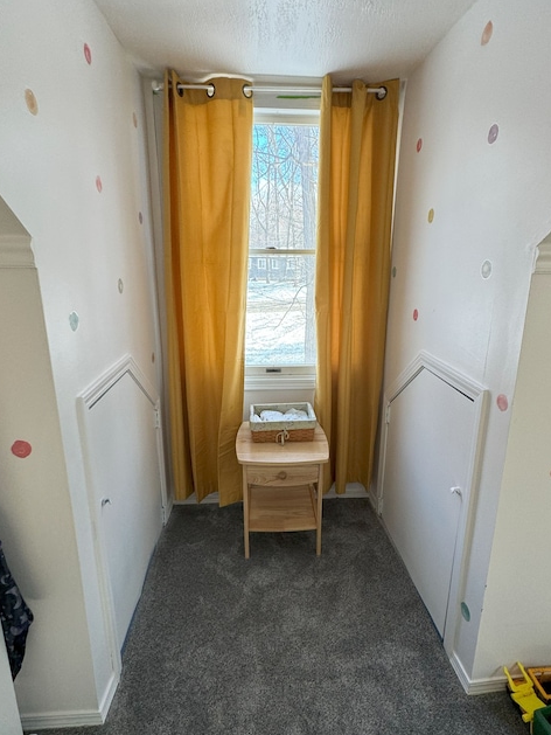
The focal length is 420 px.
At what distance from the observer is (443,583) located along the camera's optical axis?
1.71 metres

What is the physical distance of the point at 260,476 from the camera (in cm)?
209

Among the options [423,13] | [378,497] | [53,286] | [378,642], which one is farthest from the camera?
[378,497]

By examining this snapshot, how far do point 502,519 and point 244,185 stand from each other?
1.75m

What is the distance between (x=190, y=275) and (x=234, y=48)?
3.21 ft

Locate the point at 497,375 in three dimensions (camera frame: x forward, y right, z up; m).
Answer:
(1.30, 0.69, -0.02)

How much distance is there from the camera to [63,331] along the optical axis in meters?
1.20

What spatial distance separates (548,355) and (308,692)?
141 centimetres

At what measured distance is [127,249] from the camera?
180cm

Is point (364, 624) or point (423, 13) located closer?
point (423, 13)

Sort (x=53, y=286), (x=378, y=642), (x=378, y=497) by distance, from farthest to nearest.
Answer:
(x=378, y=497)
(x=378, y=642)
(x=53, y=286)

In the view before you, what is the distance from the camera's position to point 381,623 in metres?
1.82

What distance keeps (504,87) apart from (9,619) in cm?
212

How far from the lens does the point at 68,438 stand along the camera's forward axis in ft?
4.05

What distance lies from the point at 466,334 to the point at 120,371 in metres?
1.29

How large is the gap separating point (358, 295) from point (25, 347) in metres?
1.63

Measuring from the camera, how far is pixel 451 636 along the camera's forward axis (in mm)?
1637

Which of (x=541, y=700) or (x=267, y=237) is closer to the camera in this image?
(x=541, y=700)

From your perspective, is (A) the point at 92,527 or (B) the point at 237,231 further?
(B) the point at 237,231

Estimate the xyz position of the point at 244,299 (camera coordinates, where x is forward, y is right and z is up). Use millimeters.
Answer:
(2174, -157, 351)

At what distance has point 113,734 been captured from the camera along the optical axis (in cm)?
144

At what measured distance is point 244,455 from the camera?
6.89ft

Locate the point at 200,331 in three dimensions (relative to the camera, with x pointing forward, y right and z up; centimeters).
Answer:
(224, -39, 19)
